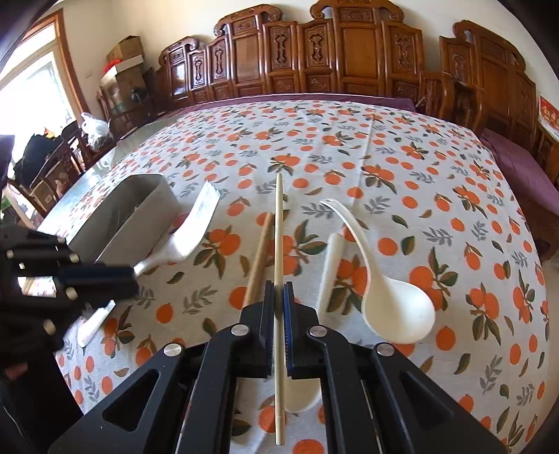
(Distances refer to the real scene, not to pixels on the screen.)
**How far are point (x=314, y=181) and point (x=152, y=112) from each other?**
They're about 80.5in apart.

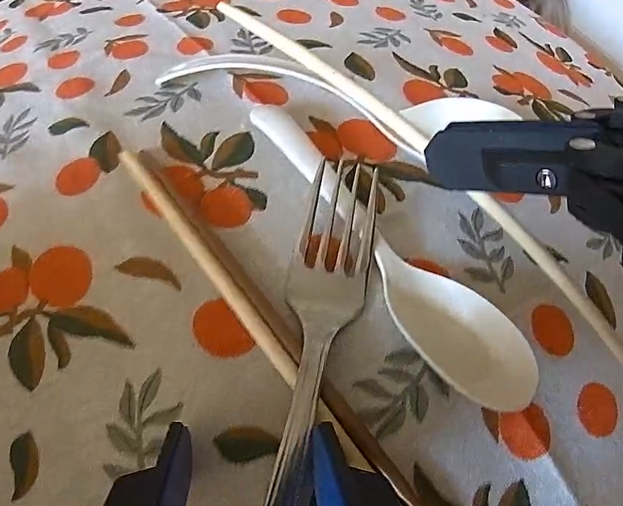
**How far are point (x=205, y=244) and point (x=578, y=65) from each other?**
They're about 12.4in apart.

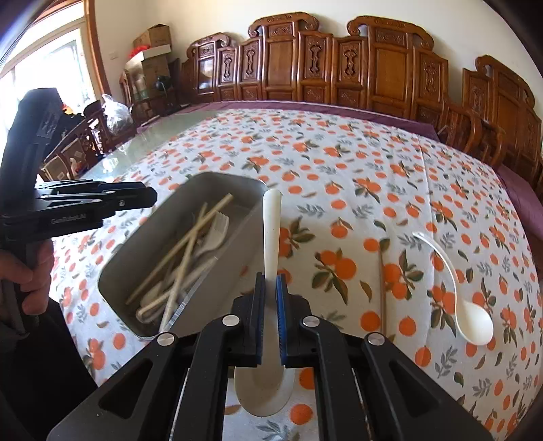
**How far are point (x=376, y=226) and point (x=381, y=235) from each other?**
They're about 0.7in apart.

